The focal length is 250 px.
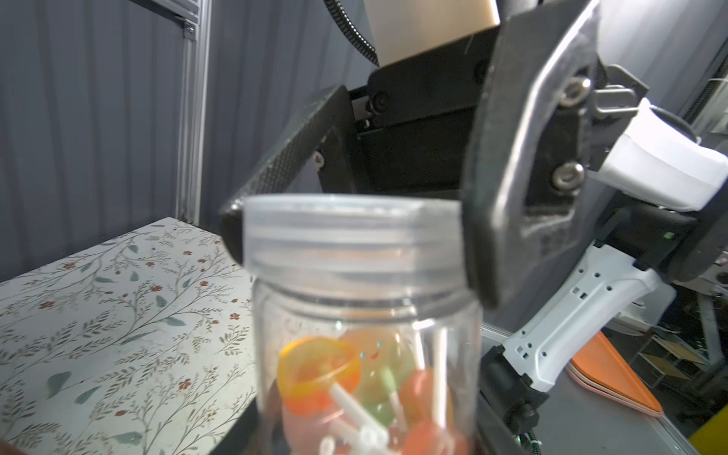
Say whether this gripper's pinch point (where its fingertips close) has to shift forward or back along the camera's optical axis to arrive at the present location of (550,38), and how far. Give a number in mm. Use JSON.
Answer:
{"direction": "back", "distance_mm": 39}

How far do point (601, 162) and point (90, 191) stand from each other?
731mm

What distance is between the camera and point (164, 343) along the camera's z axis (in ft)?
1.261

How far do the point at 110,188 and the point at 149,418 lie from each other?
1.399 ft

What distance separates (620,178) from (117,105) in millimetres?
732

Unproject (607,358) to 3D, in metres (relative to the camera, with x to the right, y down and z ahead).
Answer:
(0.671, 0.340, 0.701)

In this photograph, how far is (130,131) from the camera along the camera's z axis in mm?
505

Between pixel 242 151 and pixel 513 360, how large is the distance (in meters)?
0.692

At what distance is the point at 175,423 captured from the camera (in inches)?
12.15

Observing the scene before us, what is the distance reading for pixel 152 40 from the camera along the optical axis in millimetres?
491

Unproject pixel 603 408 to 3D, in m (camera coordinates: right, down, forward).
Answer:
(0.537, 0.380, 0.569)

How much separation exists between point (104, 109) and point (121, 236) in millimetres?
242

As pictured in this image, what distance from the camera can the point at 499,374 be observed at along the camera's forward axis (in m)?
0.364

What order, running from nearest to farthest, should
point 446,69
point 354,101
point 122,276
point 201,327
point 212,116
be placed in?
1. point 446,69
2. point 354,101
3. point 201,327
4. point 122,276
5. point 212,116

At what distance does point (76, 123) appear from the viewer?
0.417 meters

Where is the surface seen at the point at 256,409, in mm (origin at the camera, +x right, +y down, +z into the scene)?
(-26, 41, 62)

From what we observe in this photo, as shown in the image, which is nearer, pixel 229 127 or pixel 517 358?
pixel 517 358

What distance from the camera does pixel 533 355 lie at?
34.2 centimetres

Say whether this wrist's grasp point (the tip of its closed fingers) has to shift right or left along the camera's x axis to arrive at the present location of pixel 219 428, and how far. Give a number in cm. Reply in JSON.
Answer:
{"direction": "left", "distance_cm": 18.0}

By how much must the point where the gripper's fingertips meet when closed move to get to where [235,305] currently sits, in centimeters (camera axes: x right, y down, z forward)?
(-24.5, 9.0, 39.0)

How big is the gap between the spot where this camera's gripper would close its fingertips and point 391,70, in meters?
0.106

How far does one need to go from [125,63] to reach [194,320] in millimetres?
448

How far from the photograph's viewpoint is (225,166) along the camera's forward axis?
66.7 centimetres

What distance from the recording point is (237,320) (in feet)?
1.505

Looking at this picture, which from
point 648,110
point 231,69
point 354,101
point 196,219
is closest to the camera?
point 354,101

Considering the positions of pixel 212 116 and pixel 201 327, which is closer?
pixel 201 327
